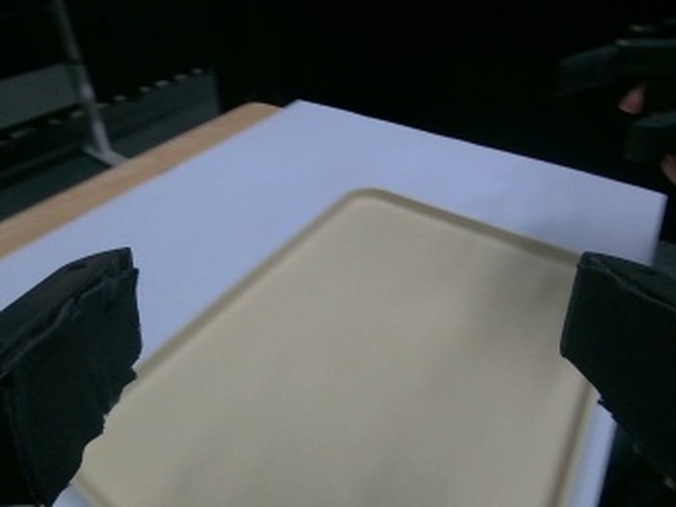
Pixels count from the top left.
which one closer to camera, the surface at (501, 142) or the tray near (368, 349)?

tray near (368, 349)

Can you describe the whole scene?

A shallow beige tray with rounded corners and nothing in it lies on a white surface, with a light wooden edge beside it. Dark gripper fingers come in from the left and right sides. The background is mostly dark, with a pale metal-looking stand at the upper left.

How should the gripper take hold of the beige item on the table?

Grip it by its raised rim and keep it level as it is lifted.

Is the surface at (453, 271) more remote from the camera than the surface at (91, 83)? Write 1 for yes and 0 for no.

0

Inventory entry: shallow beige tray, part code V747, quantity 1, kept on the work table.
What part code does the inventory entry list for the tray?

The part code listed for the tray is V747.

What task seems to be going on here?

Possibly moving or picking up a tray

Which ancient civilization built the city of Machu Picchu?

The Inca

